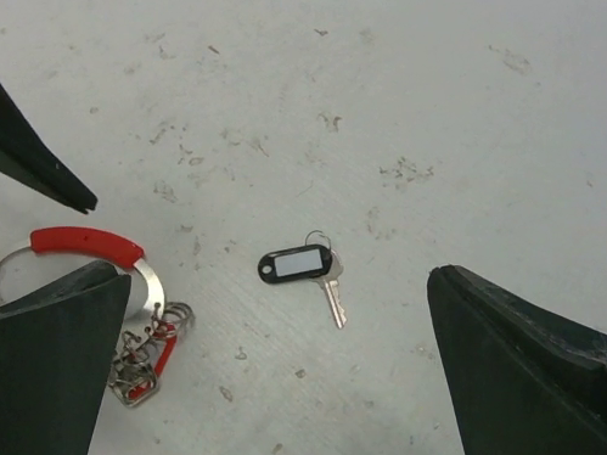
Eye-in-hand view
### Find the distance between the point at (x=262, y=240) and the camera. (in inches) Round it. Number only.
14

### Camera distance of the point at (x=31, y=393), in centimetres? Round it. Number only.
9

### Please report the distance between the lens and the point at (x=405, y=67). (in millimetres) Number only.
425

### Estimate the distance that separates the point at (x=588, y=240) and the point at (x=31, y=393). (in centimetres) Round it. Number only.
35

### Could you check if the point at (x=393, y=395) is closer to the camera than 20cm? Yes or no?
no

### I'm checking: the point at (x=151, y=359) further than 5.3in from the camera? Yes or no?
yes

